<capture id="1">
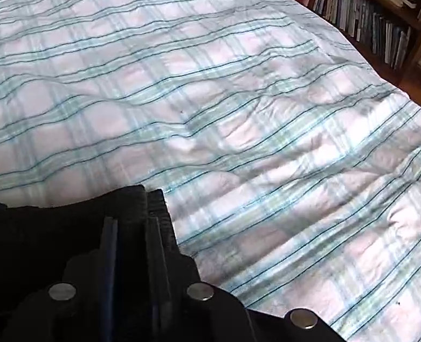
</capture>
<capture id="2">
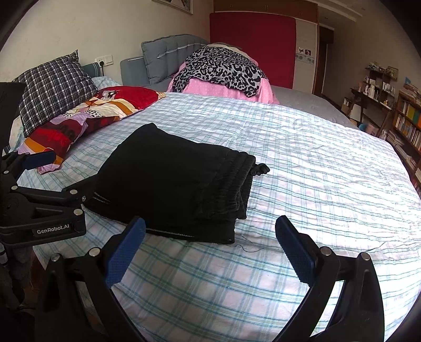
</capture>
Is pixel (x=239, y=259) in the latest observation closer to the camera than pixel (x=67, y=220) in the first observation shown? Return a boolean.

false

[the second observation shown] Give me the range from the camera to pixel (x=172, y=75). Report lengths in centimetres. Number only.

144.2

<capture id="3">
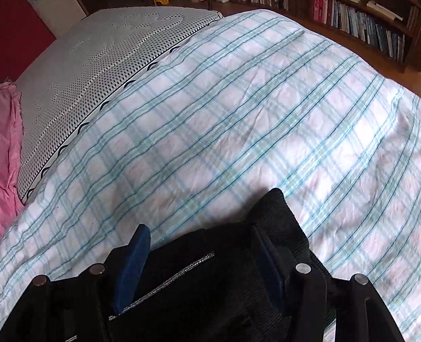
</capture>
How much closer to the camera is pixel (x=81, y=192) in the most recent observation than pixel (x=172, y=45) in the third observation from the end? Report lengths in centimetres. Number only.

7.2

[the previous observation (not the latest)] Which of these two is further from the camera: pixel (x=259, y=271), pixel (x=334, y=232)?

pixel (x=334, y=232)

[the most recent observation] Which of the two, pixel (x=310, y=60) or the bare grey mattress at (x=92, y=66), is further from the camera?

bare grey mattress at (x=92, y=66)

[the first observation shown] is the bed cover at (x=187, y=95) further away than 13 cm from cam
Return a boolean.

true

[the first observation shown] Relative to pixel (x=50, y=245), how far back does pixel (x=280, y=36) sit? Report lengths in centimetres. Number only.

14.1

